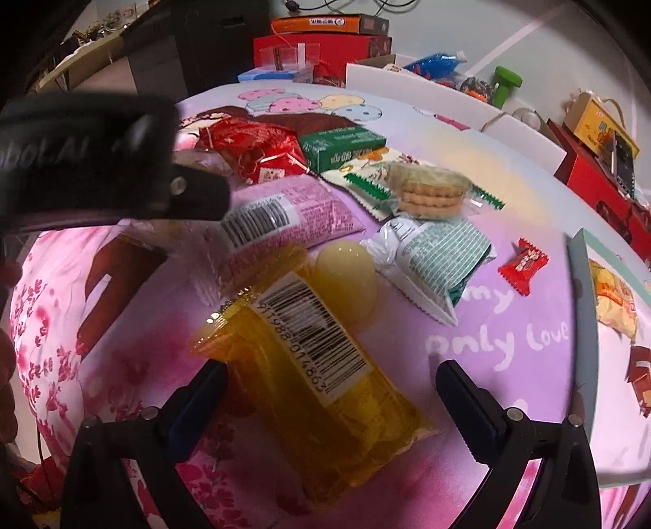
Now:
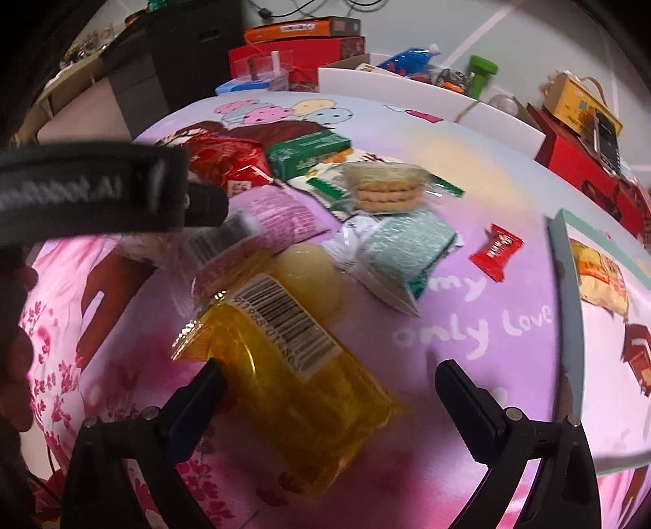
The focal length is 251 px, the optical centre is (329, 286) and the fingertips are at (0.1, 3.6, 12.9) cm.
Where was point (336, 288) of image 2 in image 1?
[373, 290]
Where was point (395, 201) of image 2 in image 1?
[440, 206]
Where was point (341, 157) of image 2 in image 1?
[376, 155]
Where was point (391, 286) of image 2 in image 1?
[431, 293]
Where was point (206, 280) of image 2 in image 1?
[237, 266]
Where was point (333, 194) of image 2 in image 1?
[374, 192]
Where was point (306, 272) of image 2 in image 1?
[347, 270]
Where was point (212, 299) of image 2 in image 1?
[239, 292]
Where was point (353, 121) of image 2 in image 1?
[383, 120]
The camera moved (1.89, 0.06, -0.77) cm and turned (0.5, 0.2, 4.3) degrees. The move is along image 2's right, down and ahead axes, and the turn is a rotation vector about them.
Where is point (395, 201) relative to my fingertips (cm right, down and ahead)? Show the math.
In image 1: (440, 206)
Lens distortion: too large to triangulate
Depth ~ 13.0 cm
Right of the camera ~ 3.7 cm
Down from the camera ~ -4.8 cm
Offset = (right, down, depth) - fingertips = (3.7, -4.8, 13.0) - (0.1, 3.6, 12.9) = (3.6, -8.4, 0.1) cm
Between the fingers? no
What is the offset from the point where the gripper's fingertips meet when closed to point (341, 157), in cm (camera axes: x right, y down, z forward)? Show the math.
In image 1: (376, 155)
Lens distortion: too large to triangulate
Depth ~ 18.4 cm
Right of the camera ~ 0.9 cm
Down from the camera ~ -10.5 cm
Offset = (right, down, depth) - fingertips = (0.9, -10.5, 18.4) - (0.1, 3.6, 12.9) = (0.8, -14.1, 5.5) cm
Between the fingers? no
